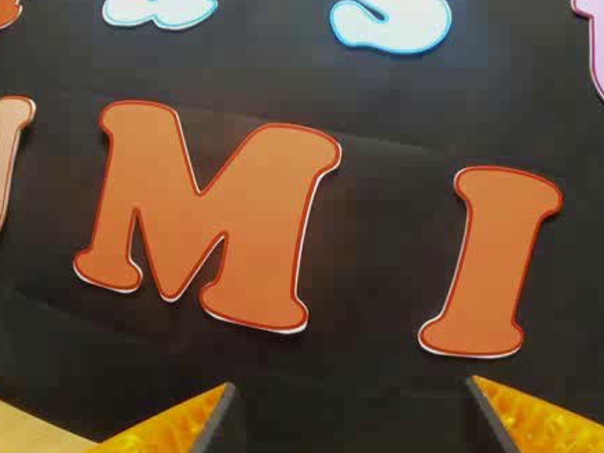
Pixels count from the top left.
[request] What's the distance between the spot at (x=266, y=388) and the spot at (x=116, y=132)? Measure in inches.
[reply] approx. 18.7 inches
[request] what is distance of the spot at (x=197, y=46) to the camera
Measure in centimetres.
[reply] approx. 61.4 centimetres
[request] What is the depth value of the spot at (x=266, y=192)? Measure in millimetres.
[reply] approx. 574 millimetres
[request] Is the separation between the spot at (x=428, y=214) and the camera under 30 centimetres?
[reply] no
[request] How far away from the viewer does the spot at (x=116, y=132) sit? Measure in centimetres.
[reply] approx. 60.1 centimetres
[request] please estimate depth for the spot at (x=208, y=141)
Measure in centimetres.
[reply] approx. 59.9 centimetres
